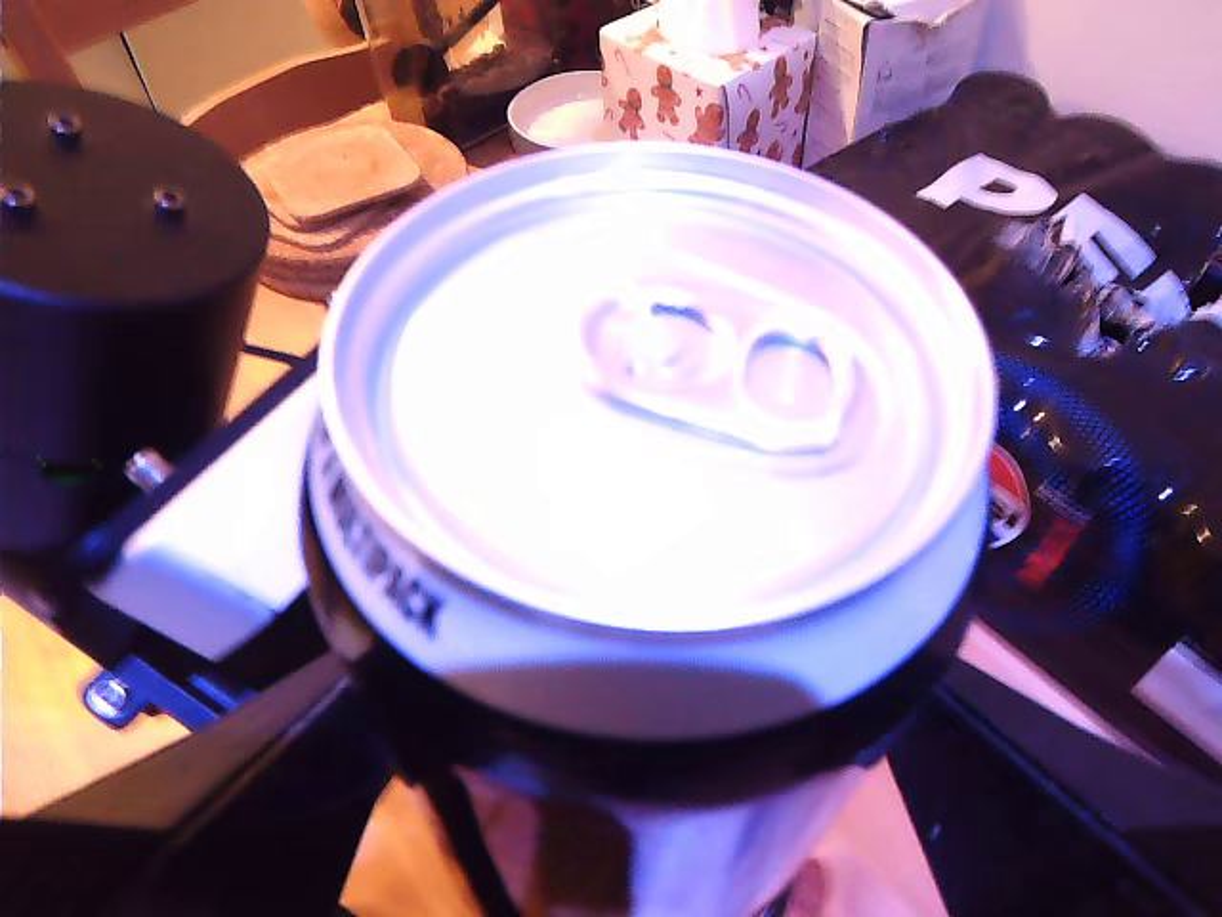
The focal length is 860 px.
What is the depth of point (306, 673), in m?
0.109
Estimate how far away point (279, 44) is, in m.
1.770
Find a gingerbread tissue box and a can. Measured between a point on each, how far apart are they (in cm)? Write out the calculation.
Gingerbread tissue box: at (697, 71), depth ≈ 55.4 cm
Can: at (646, 497), depth ≈ 7.0 cm
Difference in the image plane ≈ 25.7 cm
Depth difference = 55.4 - 7.0 = 48.4 cm
Distance = √(difference in the image plane² + depth difference²) = √(25.7² + 48.4²) = 54.8 cm
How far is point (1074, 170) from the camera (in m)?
0.472
